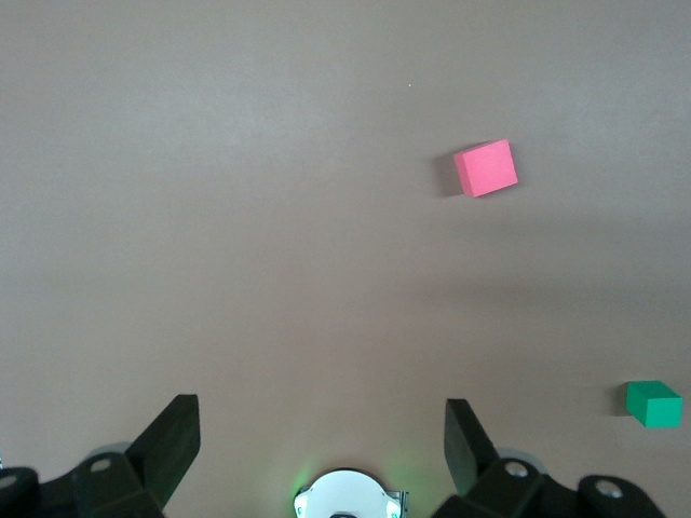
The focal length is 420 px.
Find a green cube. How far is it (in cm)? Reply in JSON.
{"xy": [653, 404], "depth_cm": 62.4}
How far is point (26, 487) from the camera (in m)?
0.096
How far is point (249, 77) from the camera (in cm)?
58.8
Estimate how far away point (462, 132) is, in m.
0.590
